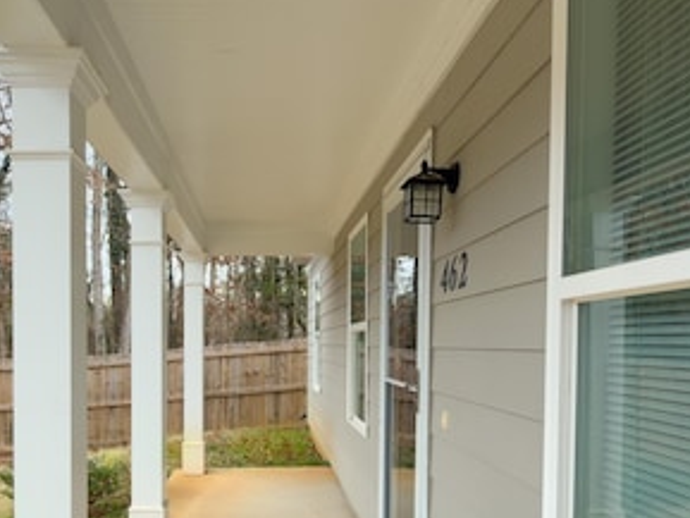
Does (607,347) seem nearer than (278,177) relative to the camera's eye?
Yes

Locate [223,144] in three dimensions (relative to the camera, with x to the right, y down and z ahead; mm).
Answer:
(-763, -677, 4265)

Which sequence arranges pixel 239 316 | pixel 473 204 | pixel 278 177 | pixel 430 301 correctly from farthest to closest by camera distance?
1. pixel 239 316
2. pixel 278 177
3. pixel 430 301
4. pixel 473 204

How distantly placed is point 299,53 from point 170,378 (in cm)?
774

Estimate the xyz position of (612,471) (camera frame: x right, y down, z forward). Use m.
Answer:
(0.58, 0.48, 1.52)

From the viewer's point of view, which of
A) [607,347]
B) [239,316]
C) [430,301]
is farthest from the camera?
[239,316]

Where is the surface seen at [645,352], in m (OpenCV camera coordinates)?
(0.60, 0.20, 1.43)

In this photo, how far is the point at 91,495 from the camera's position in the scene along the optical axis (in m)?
5.46

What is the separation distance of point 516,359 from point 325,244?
5.44m

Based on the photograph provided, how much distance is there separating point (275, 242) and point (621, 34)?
5.91 m

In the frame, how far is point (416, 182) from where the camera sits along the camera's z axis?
9.15 ft

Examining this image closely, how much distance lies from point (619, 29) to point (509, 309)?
0.78 m

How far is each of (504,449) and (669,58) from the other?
1.13 meters

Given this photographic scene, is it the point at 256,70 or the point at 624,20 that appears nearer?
the point at 624,20

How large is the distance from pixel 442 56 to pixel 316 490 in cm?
453

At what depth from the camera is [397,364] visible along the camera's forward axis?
3740 mm

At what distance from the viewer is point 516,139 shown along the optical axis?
2.11 metres

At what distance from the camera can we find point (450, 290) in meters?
2.69

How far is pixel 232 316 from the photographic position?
15058mm

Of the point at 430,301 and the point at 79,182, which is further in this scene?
the point at 430,301

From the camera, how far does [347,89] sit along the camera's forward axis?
343 centimetres

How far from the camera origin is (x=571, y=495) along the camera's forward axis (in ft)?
5.40

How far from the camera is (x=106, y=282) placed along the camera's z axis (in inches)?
503
